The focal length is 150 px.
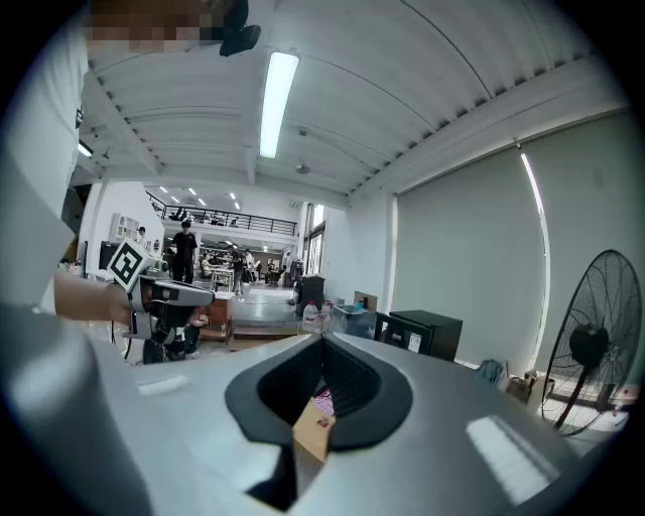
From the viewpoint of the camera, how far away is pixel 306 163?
6.897 ft

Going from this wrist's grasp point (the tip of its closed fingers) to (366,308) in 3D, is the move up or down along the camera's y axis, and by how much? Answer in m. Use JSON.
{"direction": "down", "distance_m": 0.662}

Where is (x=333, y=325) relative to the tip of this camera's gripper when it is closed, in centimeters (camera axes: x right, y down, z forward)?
(15.8, 86.0, 193.2)

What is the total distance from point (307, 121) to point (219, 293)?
2631 mm

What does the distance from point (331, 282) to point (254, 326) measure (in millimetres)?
1839

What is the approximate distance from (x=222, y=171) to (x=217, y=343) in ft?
9.19

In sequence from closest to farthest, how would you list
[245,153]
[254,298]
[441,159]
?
[441,159]
[245,153]
[254,298]

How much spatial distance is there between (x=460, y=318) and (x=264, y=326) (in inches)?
109.17

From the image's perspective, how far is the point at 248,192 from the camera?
2545mm

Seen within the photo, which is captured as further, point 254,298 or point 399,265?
point 254,298

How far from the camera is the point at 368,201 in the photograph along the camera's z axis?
2.48 metres

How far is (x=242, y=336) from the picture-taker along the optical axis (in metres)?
2.05

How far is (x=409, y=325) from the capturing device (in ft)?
2.42

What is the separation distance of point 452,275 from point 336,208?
2.39 meters

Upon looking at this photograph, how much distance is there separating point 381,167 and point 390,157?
25.2 cm

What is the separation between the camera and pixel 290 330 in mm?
2470

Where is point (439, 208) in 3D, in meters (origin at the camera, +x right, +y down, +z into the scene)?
(1.344, -0.593, 1.441)

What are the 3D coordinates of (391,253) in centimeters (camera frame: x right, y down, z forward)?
(97.6, -9.1, 203.9)

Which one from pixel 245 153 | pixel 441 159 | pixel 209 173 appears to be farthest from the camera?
pixel 209 173

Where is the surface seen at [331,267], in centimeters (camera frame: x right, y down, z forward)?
(20.5, 17.9, 353.8)

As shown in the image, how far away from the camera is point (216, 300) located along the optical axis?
189.3cm

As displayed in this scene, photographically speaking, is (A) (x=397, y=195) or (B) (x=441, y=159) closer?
(B) (x=441, y=159)

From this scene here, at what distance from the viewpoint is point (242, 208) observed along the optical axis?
15.085 feet

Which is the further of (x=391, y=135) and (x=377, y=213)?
(x=377, y=213)

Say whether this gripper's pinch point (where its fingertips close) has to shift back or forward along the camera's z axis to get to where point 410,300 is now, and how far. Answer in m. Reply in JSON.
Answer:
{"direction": "forward", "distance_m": 1.608}

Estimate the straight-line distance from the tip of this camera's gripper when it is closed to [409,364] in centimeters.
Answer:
7.2

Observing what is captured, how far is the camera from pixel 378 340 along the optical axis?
92.2 centimetres
